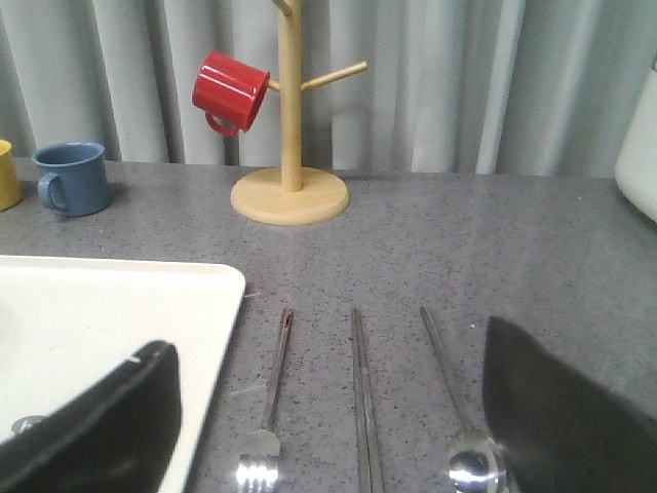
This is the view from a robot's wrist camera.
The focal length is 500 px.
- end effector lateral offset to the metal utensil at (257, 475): Left: 1.8 inches.
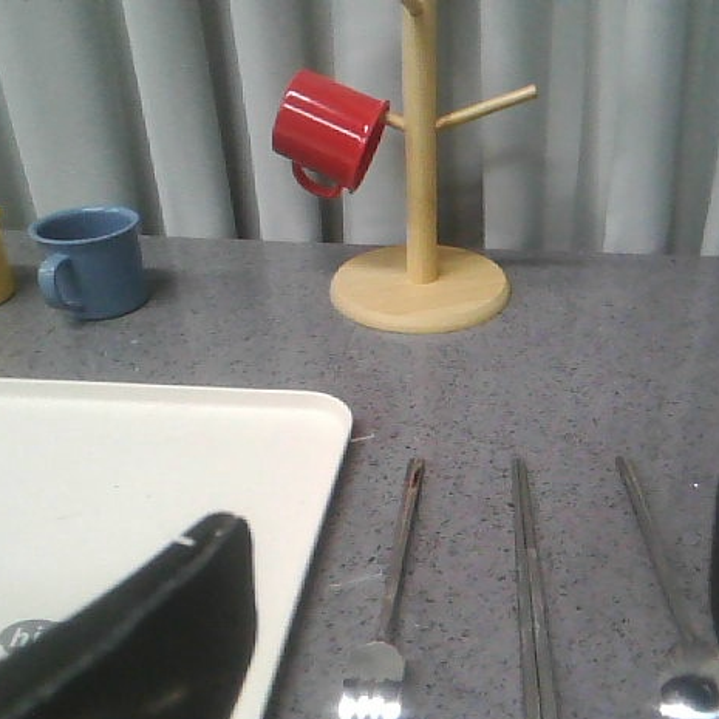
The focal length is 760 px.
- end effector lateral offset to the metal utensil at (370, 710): Left: 1.8 inches.
